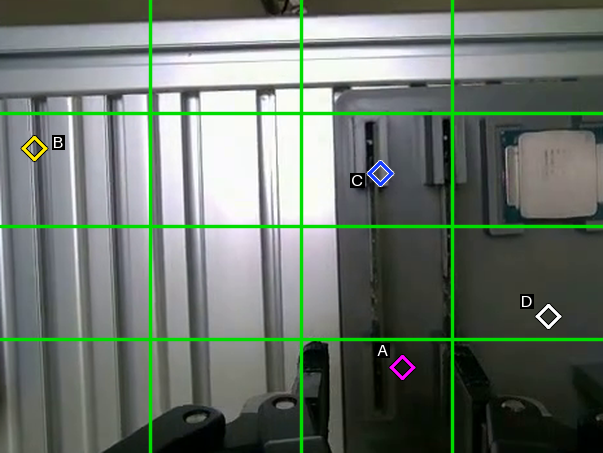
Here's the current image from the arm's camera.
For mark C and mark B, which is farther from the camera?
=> mark B
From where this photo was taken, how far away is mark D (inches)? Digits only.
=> 9.9
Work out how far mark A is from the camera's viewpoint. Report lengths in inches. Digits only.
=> 10.1
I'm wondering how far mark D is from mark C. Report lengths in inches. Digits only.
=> 4.5
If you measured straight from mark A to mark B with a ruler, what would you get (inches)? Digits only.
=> 8.7
